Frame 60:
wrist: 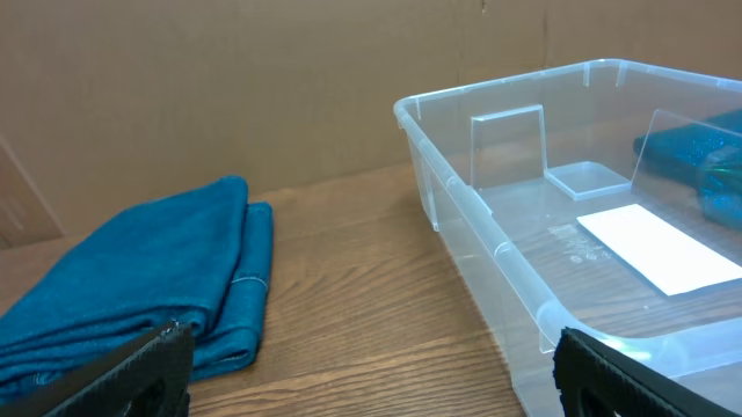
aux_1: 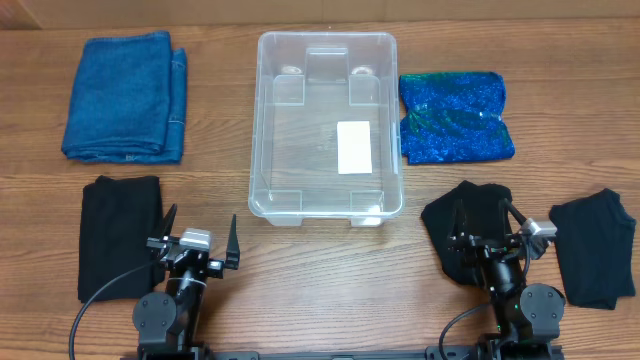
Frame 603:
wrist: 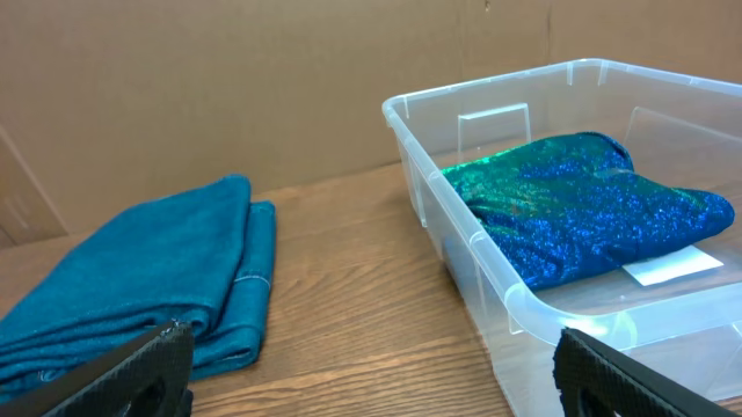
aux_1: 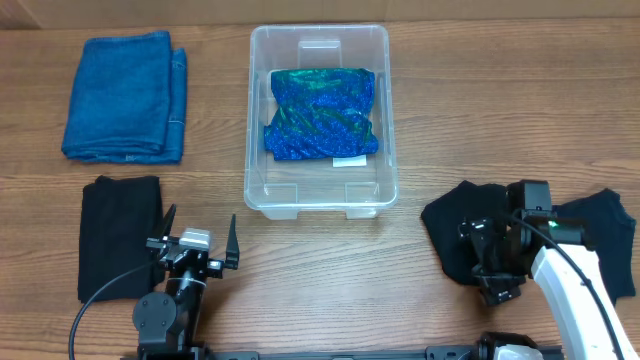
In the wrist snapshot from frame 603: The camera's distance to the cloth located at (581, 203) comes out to 34 cm.
